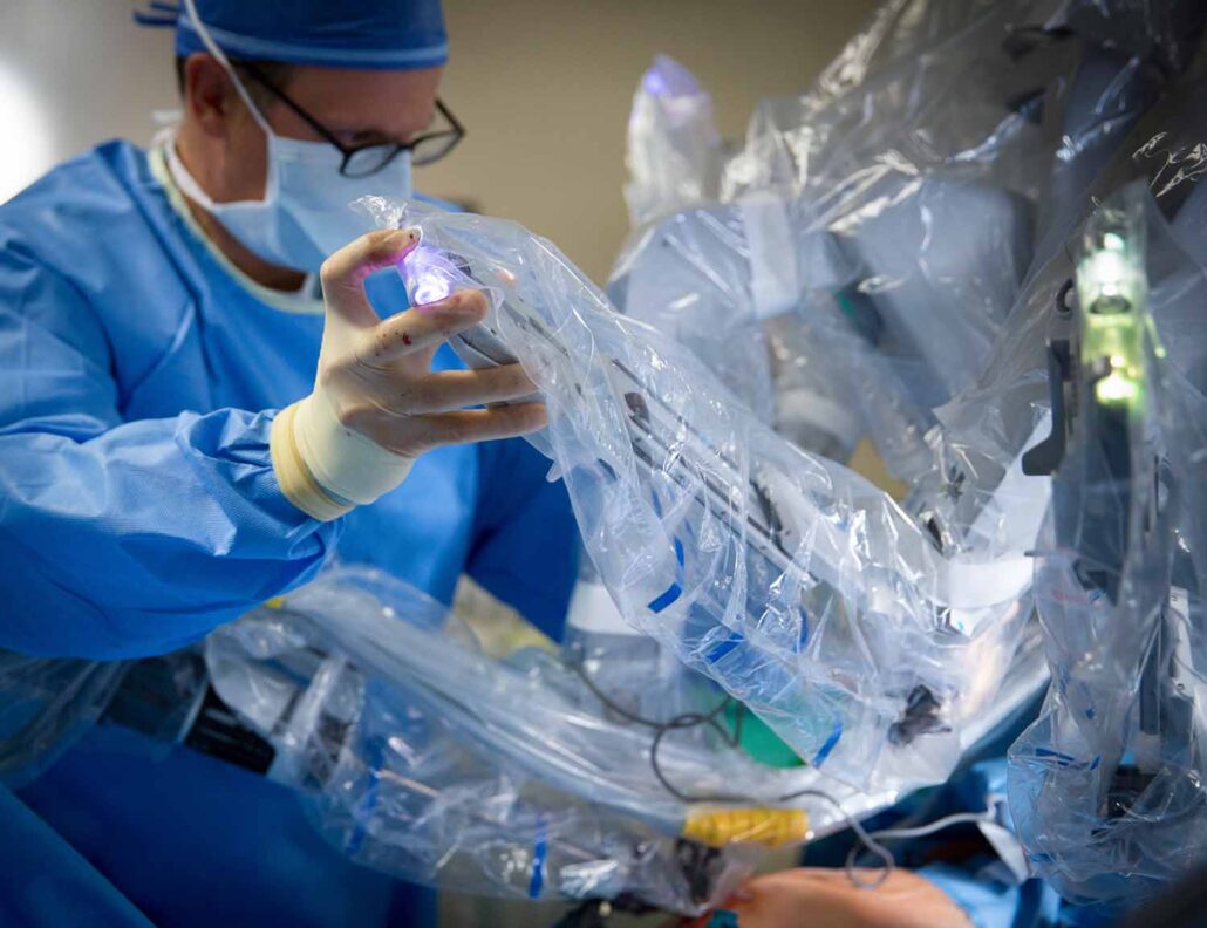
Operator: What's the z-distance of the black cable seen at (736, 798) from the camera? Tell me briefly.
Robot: Roughly 1193 mm from the viewpoint.
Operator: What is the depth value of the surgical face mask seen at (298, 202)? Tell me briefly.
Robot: 1250 mm or so.
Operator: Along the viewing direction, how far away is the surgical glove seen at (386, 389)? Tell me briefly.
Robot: It's 967 mm away.
